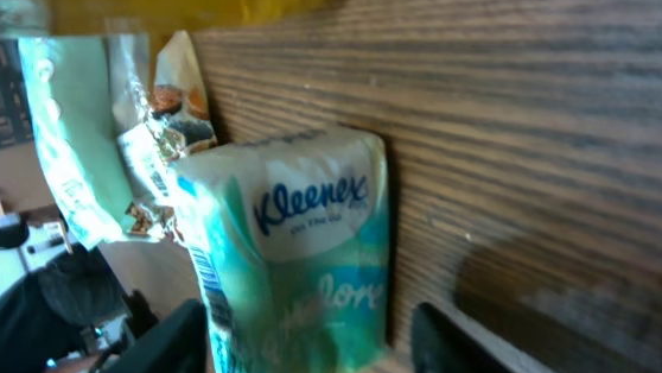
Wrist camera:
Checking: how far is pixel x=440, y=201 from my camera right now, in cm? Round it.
10
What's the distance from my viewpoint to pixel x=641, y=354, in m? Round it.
0.07
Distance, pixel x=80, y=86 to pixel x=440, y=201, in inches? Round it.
7
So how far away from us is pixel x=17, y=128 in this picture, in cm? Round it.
37
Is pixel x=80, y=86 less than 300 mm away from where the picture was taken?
Yes
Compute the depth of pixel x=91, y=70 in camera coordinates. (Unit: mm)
183
